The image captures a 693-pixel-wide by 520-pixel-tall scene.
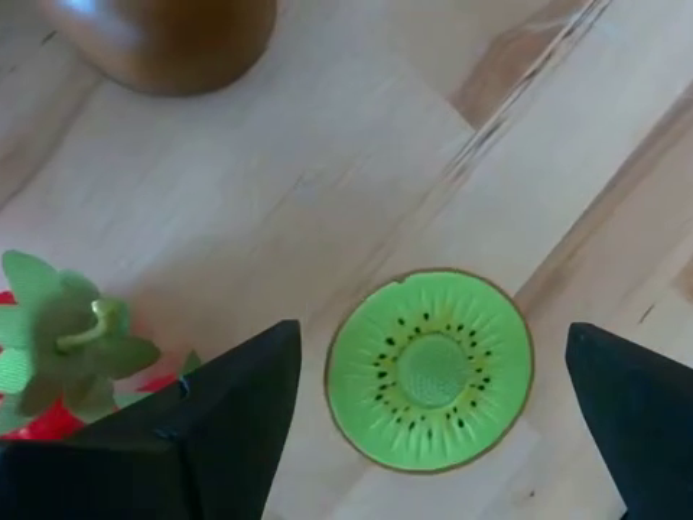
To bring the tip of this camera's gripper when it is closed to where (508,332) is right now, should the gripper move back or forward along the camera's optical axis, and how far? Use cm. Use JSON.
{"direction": "forward", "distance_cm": 3.1}

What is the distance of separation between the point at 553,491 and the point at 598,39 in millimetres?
151

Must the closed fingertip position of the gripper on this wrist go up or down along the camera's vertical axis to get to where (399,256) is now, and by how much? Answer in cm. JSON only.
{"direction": "up", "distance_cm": 2.1}

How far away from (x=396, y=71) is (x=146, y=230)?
3.13 inches

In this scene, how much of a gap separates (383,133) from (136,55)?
0.062 metres

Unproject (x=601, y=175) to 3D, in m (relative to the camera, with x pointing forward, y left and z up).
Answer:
(0.142, -0.081, 0.027)

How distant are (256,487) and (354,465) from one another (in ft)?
0.236

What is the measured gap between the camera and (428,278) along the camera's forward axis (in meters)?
0.133

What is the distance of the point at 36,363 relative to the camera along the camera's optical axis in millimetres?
103

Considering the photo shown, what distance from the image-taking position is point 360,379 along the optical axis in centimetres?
13.6

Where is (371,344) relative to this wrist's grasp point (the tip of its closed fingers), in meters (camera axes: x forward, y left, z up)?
(0.027, 0.013, -0.004)

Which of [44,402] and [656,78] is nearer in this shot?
[44,402]

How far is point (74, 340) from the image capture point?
0.106 m

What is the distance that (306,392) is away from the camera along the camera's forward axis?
14.0cm

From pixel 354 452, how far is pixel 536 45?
0.442ft

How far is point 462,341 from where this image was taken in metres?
0.136

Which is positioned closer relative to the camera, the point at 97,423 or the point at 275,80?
the point at 97,423

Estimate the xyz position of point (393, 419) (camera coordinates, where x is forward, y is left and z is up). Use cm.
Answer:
(13.7, -1.4, -4.7)

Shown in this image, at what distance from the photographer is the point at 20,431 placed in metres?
0.105

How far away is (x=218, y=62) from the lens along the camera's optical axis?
110 mm

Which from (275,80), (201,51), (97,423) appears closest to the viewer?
(97,423)

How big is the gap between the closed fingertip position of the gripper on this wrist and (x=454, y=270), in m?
0.037

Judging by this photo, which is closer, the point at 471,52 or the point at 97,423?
the point at 97,423

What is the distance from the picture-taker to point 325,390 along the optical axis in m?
0.140

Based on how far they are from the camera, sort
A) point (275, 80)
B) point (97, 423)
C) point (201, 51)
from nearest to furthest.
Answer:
point (97, 423), point (201, 51), point (275, 80)

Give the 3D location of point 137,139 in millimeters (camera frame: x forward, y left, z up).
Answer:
(124, 53, 31)

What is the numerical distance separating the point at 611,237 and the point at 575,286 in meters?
0.020
